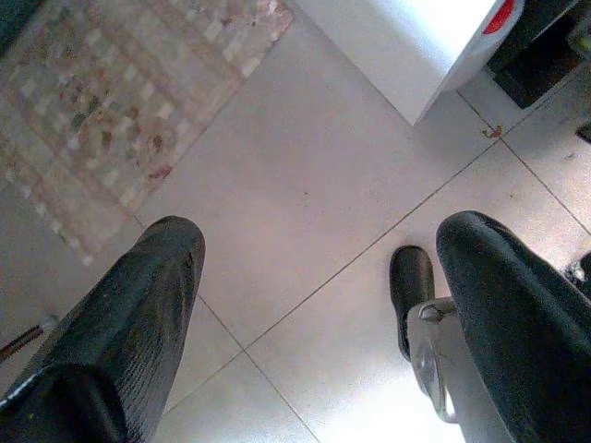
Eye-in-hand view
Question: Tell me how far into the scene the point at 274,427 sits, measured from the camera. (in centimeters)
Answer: approx. 71.0 cm

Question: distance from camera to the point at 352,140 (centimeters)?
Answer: approx. 64.3 cm

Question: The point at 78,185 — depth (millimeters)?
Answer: approx. 773 mm

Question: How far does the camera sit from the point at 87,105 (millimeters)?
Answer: approx. 756 mm

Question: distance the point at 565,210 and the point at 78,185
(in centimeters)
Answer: approx. 89.7 cm

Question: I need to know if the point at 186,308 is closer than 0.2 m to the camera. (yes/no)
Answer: yes

